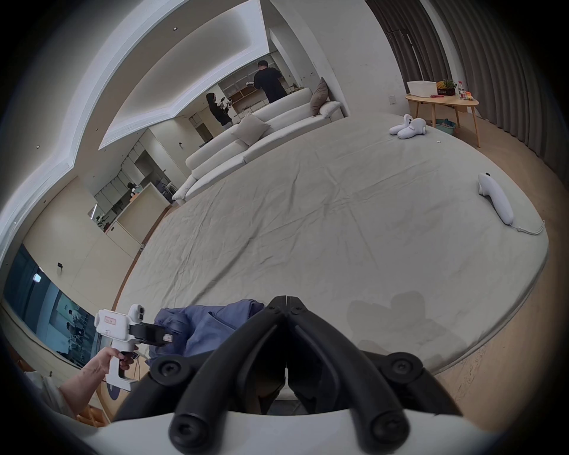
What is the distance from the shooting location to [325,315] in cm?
24.4

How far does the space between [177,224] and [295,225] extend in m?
0.888

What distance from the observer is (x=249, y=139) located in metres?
2.165

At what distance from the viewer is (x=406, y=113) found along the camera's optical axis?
1.337 meters

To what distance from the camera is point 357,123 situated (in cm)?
71.4

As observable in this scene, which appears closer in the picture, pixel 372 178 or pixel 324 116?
pixel 372 178

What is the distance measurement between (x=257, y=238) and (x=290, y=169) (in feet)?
1.143

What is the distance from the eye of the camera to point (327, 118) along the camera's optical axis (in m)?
1.586

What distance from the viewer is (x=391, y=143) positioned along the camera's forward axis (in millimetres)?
460

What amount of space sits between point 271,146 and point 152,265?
1729 mm

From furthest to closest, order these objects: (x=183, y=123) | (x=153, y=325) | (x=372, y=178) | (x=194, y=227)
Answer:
(x=183, y=123) → (x=194, y=227) → (x=372, y=178) → (x=153, y=325)

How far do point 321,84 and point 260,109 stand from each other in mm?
986

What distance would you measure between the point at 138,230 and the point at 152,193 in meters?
1.234

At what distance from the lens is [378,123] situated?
24.21 inches

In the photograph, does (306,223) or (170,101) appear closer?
(306,223)

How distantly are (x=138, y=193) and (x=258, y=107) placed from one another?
4483 mm

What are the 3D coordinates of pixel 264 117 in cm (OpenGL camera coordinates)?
(-28.2, 158.9, -209.5)

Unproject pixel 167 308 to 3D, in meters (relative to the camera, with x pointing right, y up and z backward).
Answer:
(-0.362, -0.250, -0.404)

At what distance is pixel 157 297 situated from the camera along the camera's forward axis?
0.493 meters

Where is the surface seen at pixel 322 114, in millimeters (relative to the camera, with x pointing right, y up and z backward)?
(443, 1292, -1613)

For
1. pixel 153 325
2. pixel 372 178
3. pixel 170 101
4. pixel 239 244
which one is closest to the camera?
pixel 153 325

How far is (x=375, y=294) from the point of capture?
0.742 ft

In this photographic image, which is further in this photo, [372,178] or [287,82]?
[287,82]
